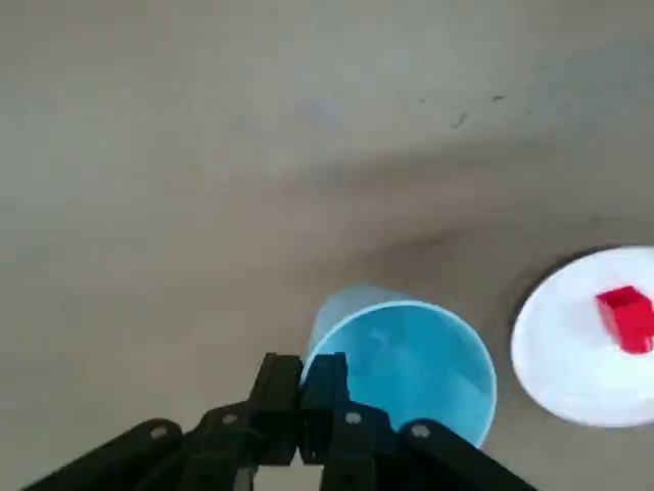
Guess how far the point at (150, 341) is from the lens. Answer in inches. ~18.1 inches
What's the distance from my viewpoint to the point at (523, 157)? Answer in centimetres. ~33.8 centimetres
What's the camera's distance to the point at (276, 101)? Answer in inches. ~14.0 inches
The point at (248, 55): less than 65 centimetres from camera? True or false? true
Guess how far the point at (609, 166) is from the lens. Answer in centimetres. ~33.0 centimetres
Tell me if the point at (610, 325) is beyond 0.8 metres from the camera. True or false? false
